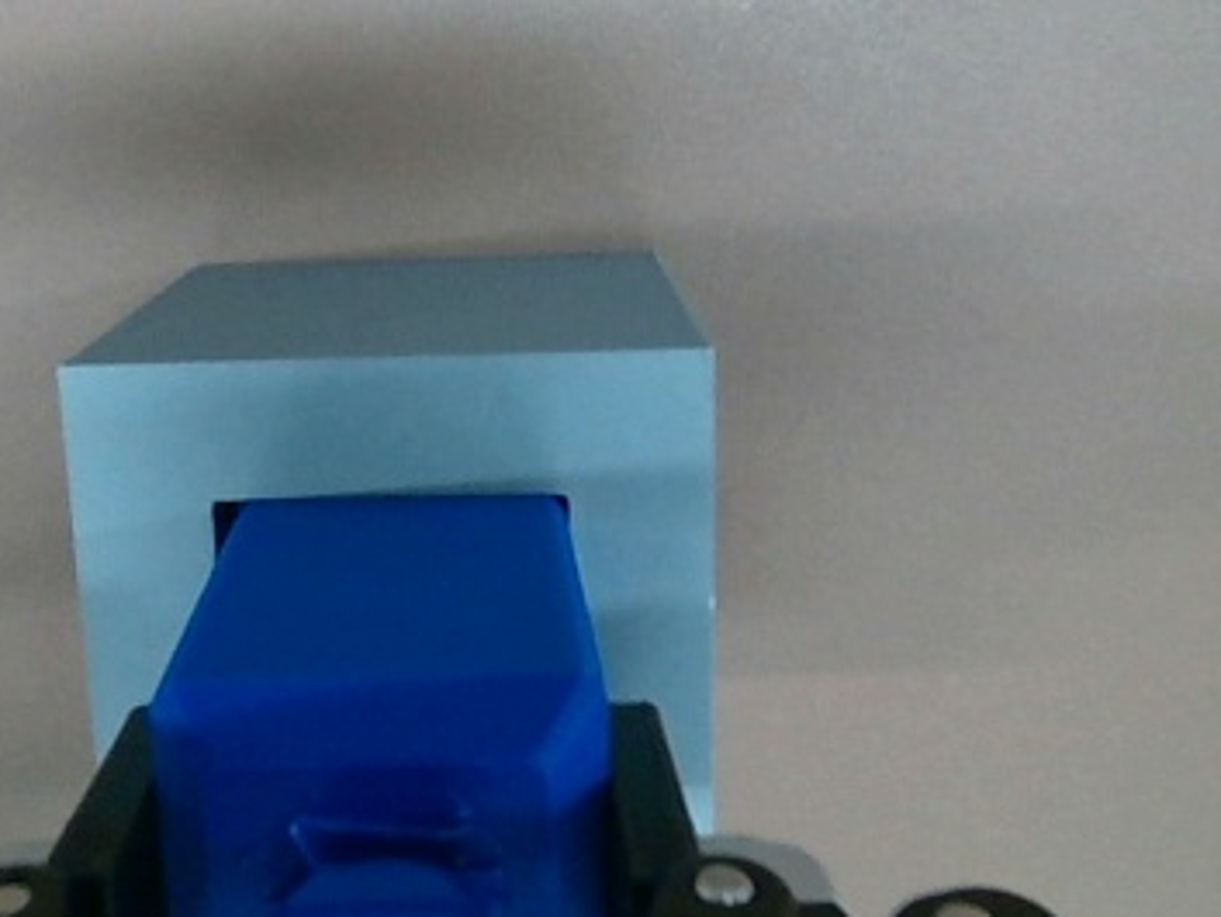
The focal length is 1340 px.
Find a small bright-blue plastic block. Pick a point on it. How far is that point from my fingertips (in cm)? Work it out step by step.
Where the fingertips would meet: pixel (405, 737), depth ≈ 15.5 cm
Small bright-blue plastic block: pixel (378, 711), depth ≈ 13.4 cm
Forward = object depth - fingertip depth = 13.4 - 15.5 = -2.1 cm
Right of the fingertips ≈ -0.1 cm
Down from the fingertips ≈ -1.0 cm
Total distance = √(forward² + right² + down²) = √((-2.1)² + (-0.1)² + (-1.0)²) = 2.3 cm
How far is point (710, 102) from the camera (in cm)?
25.5
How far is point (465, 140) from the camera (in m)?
0.258
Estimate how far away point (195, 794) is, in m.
0.131
